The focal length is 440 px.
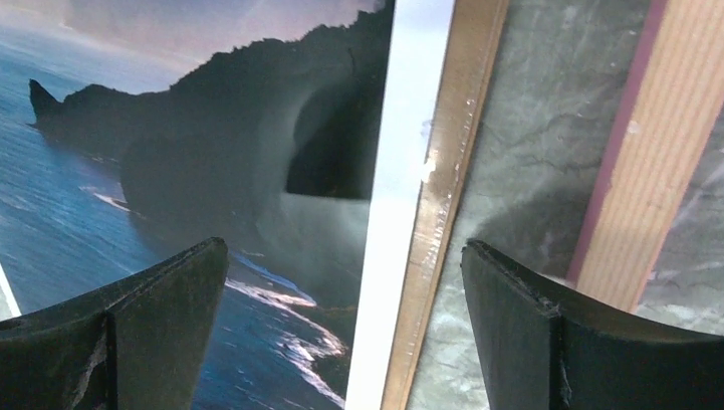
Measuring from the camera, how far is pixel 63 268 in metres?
0.27

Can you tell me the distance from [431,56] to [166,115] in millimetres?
111

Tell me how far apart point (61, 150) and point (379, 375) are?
0.618 feet

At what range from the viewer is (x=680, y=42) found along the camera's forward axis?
0.328 ft

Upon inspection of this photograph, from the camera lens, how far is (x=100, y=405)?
0.260 feet

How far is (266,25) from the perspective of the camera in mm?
137

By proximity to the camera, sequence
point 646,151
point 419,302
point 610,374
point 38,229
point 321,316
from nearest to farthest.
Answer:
point 610,374 < point 646,151 < point 419,302 < point 321,316 < point 38,229

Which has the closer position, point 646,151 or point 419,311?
point 646,151

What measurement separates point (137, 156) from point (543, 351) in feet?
0.59

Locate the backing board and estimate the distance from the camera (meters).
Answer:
[450,154], 0.135 meters

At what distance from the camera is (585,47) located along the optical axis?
109 millimetres

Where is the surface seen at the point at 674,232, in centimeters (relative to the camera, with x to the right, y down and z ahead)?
(8.8, 0.8, 12.2)

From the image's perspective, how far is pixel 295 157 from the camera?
15.7 cm

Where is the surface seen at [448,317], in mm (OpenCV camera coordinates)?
(34, 43, 170)

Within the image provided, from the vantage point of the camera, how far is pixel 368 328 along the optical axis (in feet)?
0.61

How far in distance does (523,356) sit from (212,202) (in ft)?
0.46

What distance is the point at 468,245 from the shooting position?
144 mm
